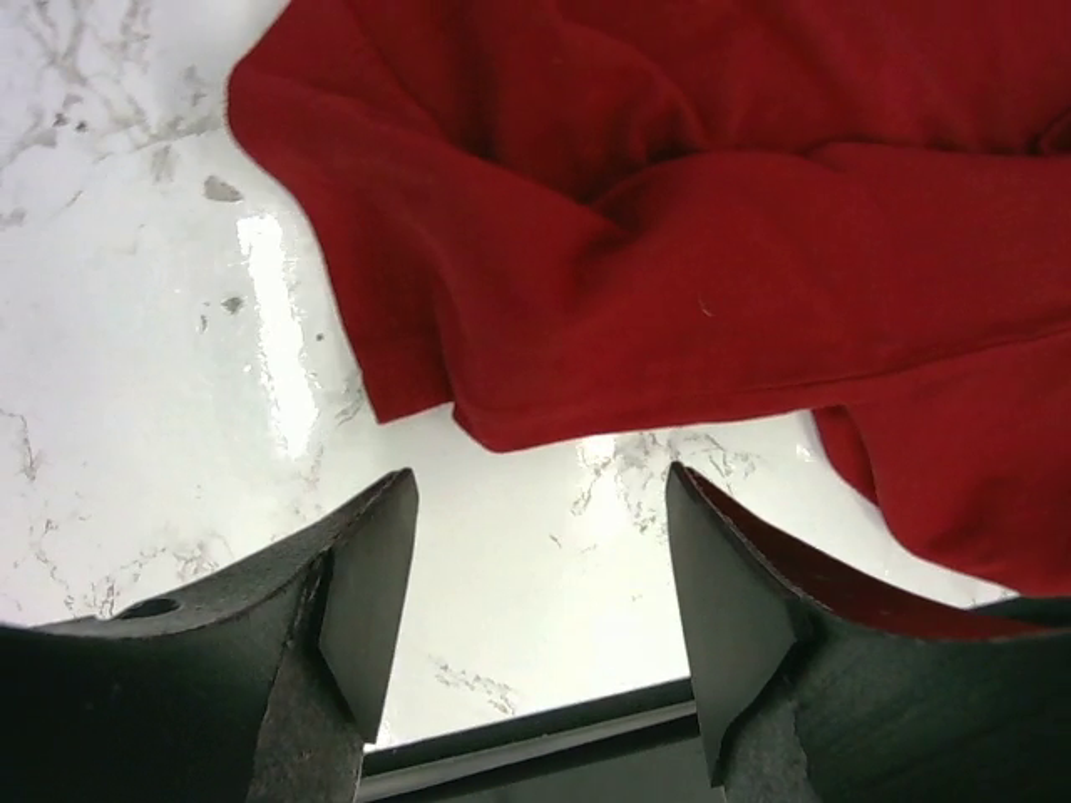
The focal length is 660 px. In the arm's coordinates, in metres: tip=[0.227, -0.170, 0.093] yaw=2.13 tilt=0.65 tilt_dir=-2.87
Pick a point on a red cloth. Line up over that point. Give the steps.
Red cloth: pixel (599, 216)
Going straight down, the gripper lands at: (500, 416)
Error right in the picture ≈ 0.031 m
Error up in the picture ≈ 0.061 m
Picture right, in the arm's axes = (cos(yaw), sin(yaw)) = (cos(2.13), sin(2.13)) = (-0.531, 0.848)
Picture up, in the arm's axes = (-sin(yaw), cos(yaw)) = (-0.848, -0.531)
Move = error right × picture right + error up × picture up = 0.031 × (-0.531, 0.848) + 0.061 × (-0.848, -0.531) = (-0.068, -0.006) m
New position = tip + move = (0.227, -0.170) + (-0.068, -0.006) = (0.159, -0.176) m
Distance to move = √((-0.068)² + (-0.006)²) = 0.068 m
Lined up before moving (within 0.02 m)? 0.068 ≥ 0.02, so no
